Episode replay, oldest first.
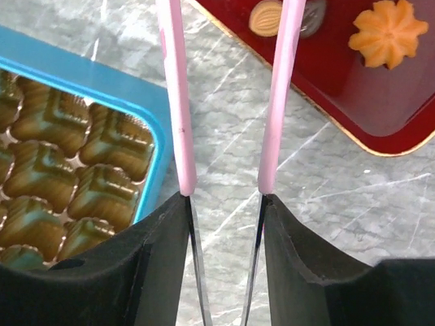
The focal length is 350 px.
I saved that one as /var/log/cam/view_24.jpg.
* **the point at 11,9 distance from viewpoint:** 237 mm
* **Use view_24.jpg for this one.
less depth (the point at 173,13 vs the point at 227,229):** the point at 173,13
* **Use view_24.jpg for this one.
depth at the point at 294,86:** 218 mm
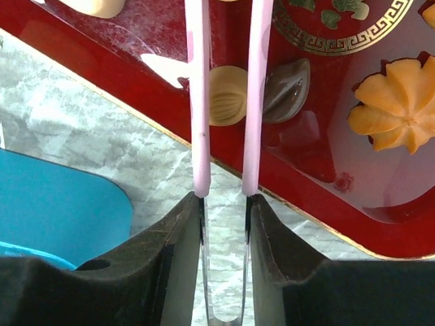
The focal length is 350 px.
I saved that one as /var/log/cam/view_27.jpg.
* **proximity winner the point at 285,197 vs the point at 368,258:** the point at 285,197
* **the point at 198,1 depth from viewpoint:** 106 mm
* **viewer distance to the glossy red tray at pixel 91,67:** 138 mm
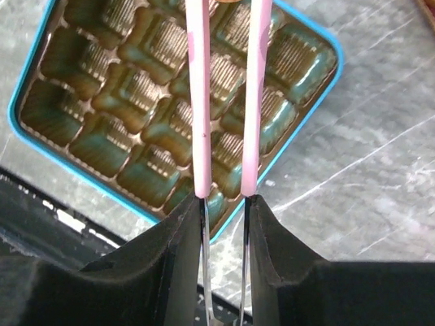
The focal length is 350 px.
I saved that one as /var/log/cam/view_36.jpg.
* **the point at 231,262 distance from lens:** 347 mm
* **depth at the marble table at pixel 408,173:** 284 mm
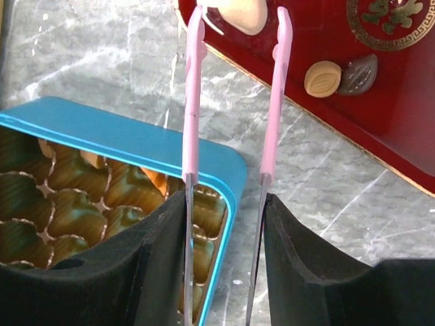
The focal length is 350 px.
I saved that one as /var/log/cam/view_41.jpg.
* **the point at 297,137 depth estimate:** 255 mm
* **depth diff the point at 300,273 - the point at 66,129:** -175 mm
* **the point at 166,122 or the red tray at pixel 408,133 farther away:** the point at 166,122
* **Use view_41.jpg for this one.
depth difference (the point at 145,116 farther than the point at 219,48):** 49 mm
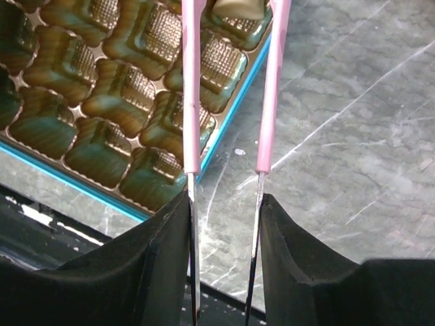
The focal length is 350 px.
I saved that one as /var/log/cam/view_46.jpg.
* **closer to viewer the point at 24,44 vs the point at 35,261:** the point at 24,44
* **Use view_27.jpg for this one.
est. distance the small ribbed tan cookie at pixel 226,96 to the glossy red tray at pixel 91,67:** 53 mm
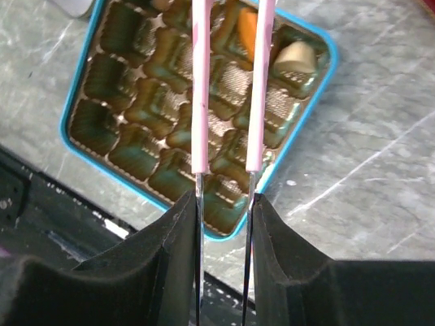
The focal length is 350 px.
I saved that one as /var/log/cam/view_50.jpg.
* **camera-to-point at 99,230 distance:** 409 mm
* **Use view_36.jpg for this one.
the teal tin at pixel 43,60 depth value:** 254 mm
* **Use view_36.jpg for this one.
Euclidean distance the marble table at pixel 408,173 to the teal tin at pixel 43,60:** 295 mm
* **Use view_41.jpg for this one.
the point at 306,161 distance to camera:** 260 mm
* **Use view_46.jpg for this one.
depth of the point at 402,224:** 277 mm
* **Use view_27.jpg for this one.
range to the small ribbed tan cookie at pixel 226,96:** 136 mm
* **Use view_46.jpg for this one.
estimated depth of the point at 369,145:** 258 mm
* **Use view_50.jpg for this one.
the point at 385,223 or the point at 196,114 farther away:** the point at 385,223
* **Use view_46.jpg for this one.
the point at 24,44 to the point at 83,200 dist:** 137 mm
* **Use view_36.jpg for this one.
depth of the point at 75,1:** 242 mm
